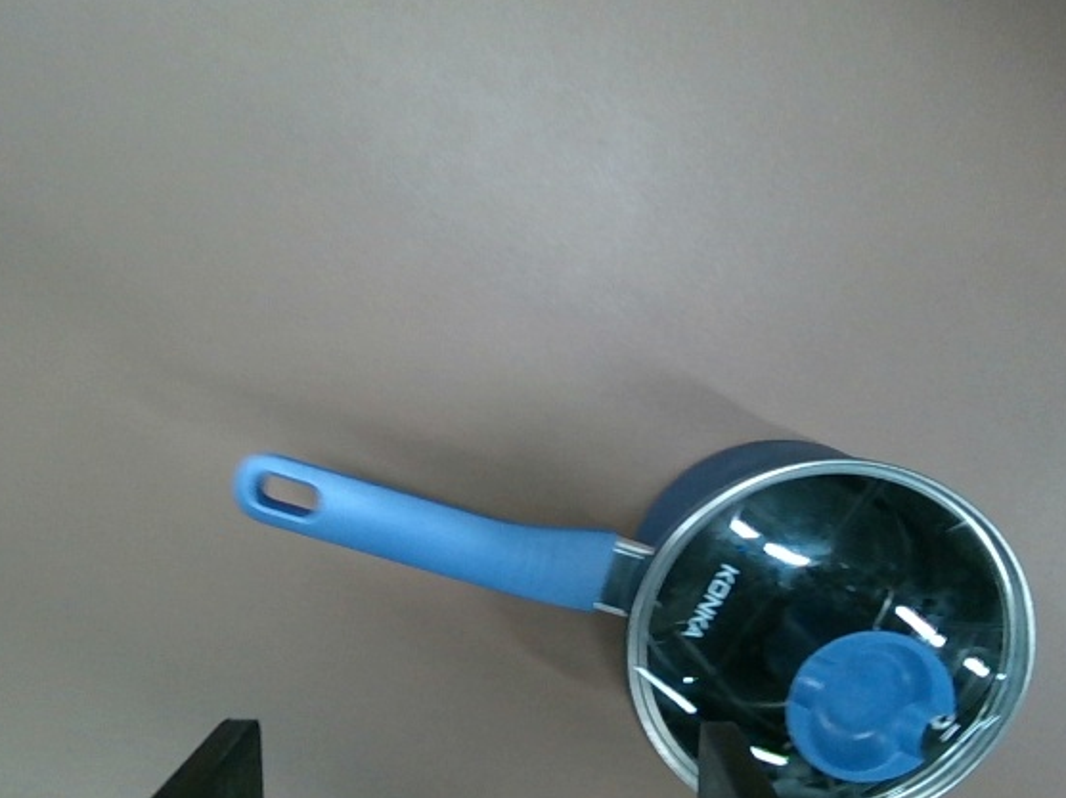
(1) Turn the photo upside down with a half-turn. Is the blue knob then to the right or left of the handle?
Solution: left
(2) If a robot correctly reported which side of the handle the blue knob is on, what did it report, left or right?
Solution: right
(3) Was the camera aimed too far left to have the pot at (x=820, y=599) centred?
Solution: yes
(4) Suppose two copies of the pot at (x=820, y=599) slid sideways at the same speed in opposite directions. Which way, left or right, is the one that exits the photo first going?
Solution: right
